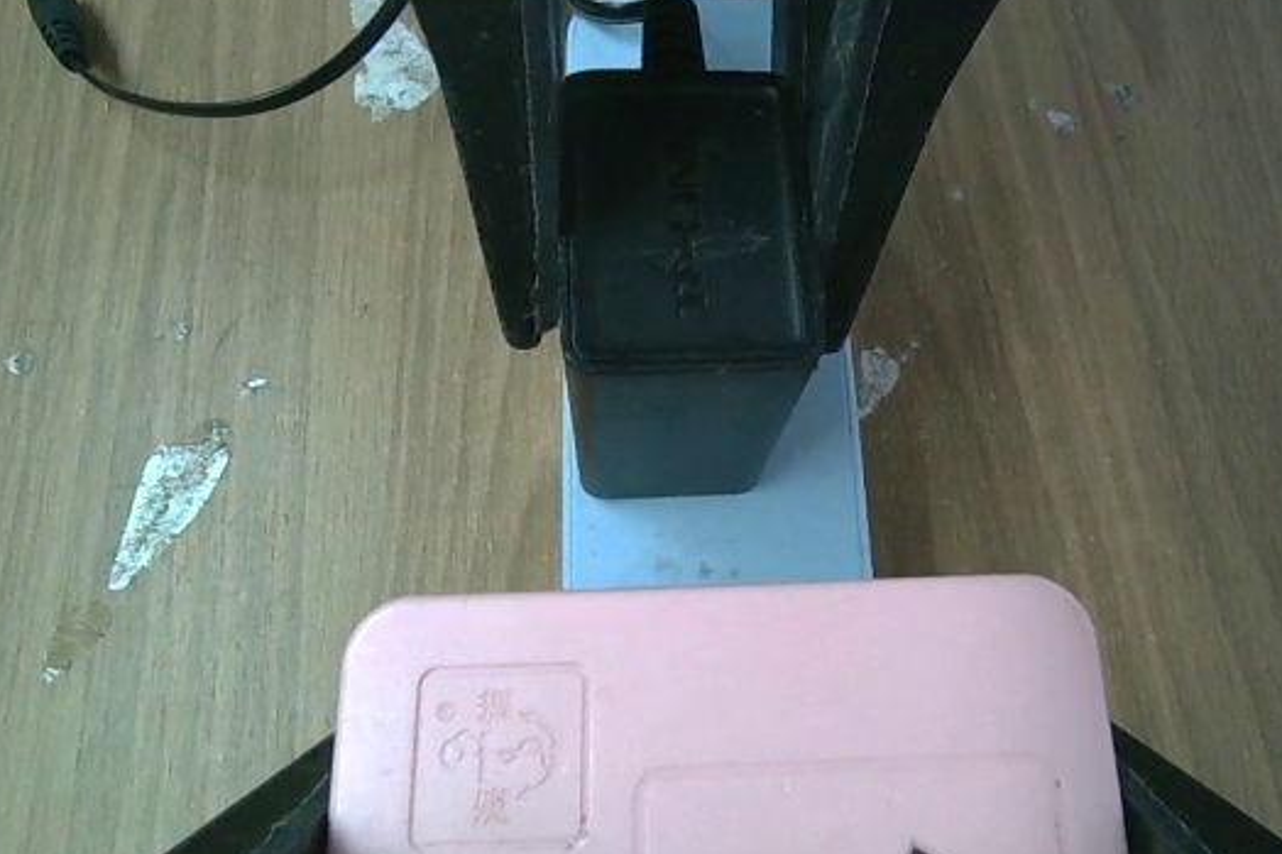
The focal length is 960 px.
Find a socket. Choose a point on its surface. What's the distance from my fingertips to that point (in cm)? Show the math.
Where the fingertips would meet: at (730, 768), depth ~ 9.6 cm
Socket: at (828, 803), depth ~ 6.9 cm
Ahead = object depth - fingertip depth = 6.9 - 9.6 = -2.7 cm
Right of the fingertips ~ 0.7 cm
Down from the fingertips ~ -0.7 cm
Straight-line distance = sqrt(ahead**2 + right**2 + down**2) = sqrt((-2.7)**2 + 0.7**2 + (-0.7)**2) = 2.9 cm
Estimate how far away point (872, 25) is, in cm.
8.3
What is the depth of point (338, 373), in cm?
17.1
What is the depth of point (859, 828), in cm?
6.8
